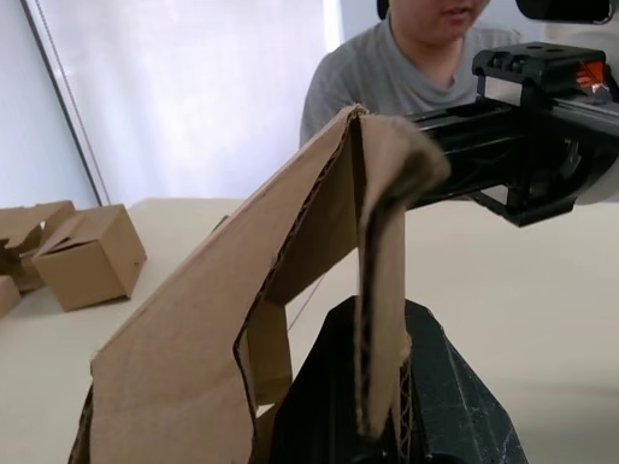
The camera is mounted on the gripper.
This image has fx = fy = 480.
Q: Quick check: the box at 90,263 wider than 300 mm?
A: Nope
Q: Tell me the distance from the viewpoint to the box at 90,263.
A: About 20.1 in
